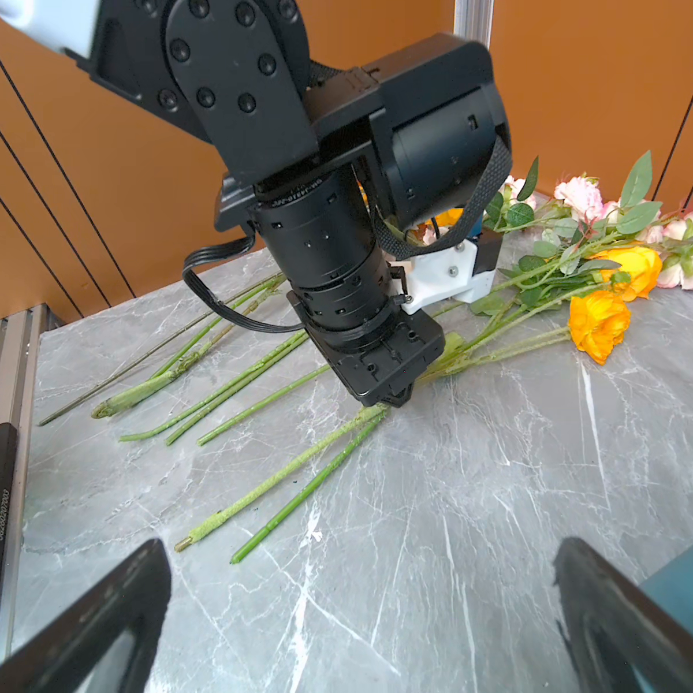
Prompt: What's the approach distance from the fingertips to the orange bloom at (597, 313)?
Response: 27.0 cm or so.

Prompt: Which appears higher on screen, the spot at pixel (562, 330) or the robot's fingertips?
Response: The spot at pixel (562, 330) is higher in the picture.

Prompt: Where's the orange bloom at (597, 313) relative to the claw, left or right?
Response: Right, judging by the image.

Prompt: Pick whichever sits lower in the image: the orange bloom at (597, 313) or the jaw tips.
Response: In the image, the jaw tips appear lower than the orange bloom at (597, 313).

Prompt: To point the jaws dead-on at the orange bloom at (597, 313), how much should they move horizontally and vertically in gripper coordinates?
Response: Move the gripper 22.5 cm right and 6.1 cm down.

